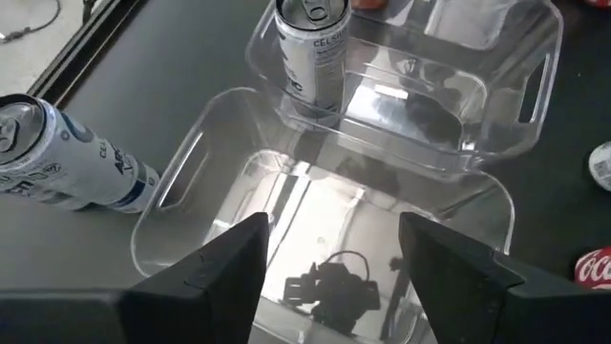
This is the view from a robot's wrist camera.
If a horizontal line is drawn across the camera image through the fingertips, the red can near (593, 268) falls below it.
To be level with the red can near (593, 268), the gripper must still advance 0.130 m.
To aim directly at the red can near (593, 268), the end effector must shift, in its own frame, down.
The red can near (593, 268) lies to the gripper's right.
